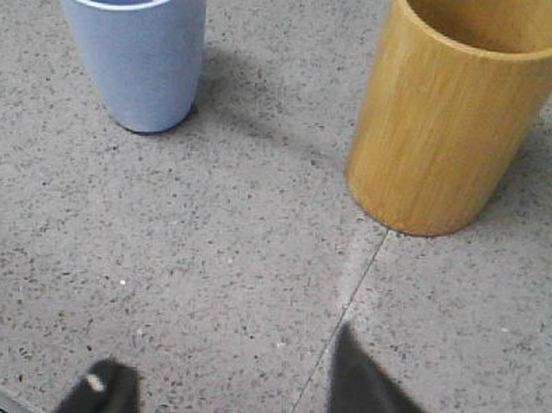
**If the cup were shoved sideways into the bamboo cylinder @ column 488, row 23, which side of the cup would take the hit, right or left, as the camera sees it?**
Right

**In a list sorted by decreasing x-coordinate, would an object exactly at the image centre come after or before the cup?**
Before

